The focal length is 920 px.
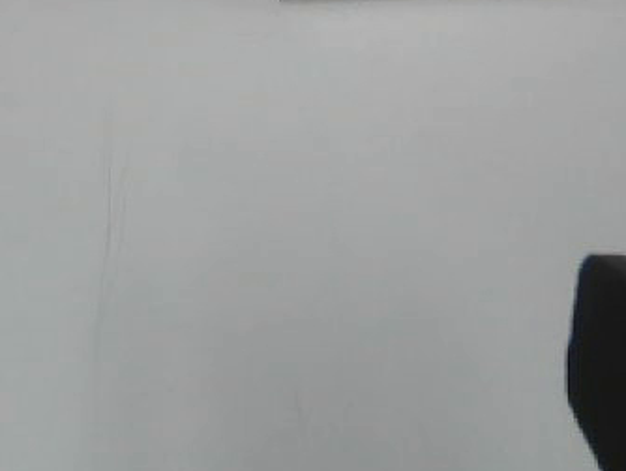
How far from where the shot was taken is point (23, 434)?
381mm

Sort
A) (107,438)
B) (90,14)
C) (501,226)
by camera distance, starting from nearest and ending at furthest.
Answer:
(107,438)
(501,226)
(90,14)

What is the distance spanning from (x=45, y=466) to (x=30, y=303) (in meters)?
0.075

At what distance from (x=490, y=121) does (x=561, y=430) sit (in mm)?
162

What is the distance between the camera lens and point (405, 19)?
528mm

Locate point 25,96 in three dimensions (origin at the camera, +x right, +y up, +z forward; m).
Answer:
(-0.156, 0.074, 0.485)

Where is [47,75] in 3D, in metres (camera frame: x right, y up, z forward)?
(-0.146, 0.087, 0.494)

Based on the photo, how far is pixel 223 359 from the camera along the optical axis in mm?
404

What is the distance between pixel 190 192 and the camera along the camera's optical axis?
45.3cm

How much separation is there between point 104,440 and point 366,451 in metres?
0.105

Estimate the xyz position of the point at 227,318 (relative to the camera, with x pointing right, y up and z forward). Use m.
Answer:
(-0.038, -0.036, 0.415)

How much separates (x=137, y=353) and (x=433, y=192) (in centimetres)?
16.2

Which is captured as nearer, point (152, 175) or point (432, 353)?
point (432, 353)

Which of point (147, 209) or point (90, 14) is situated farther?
point (90, 14)

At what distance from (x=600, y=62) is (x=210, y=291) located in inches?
9.83

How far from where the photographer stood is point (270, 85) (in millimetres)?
497

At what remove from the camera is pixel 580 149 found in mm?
479

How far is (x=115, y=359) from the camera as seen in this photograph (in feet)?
1.317

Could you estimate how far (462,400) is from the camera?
0.401 meters

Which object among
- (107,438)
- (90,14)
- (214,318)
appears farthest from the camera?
(90,14)

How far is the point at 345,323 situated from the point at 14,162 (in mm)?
187

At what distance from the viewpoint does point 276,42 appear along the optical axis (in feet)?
1.692

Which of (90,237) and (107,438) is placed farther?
(90,237)
